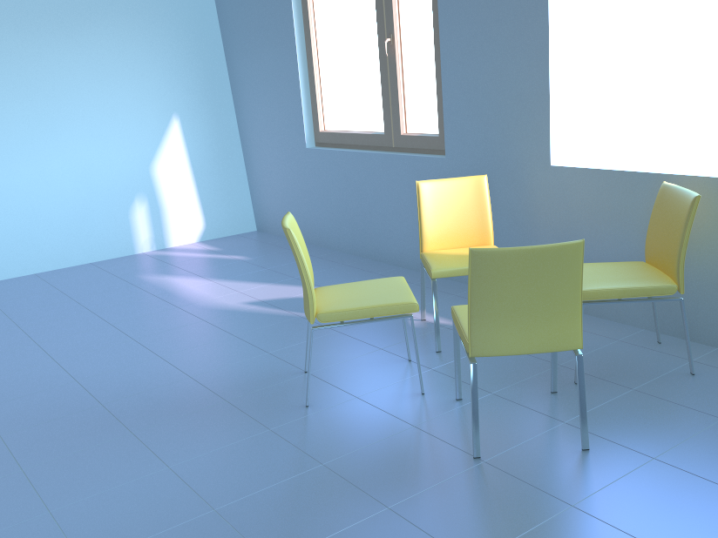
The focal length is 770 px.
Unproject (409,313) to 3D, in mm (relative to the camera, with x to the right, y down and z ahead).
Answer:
(193, 170, 2921)

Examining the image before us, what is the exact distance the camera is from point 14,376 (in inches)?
140

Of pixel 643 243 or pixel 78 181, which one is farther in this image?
pixel 78 181

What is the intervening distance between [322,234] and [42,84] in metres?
2.21

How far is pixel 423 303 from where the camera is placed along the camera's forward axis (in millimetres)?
3803

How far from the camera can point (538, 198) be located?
3825mm

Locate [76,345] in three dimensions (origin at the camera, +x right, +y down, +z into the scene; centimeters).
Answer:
(-143, 39, 392)

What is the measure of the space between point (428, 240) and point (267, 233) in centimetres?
279

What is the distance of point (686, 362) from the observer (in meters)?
3.08

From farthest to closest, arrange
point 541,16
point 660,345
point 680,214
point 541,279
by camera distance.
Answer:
1. point 541,16
2. point 660,345
3. point 680,214
4. point 541,279

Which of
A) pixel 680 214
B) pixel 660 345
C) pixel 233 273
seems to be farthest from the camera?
pixel 233 273

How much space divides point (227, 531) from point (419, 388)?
109cm

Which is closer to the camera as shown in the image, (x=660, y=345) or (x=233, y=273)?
(x=660, y=345)

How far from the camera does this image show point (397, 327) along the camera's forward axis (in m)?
3.77

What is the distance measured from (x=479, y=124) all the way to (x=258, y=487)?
2381 millimetres

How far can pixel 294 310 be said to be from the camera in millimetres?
4187

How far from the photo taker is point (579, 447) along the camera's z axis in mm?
2490

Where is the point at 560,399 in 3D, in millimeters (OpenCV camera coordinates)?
(749, 484, 2848)

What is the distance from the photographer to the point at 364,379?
3176 mm

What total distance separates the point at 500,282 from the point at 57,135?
4194 millimetres

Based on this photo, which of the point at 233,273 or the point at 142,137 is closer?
the point at 233,273

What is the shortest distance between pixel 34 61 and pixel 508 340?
4376mm

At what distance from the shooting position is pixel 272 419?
289 centimetres
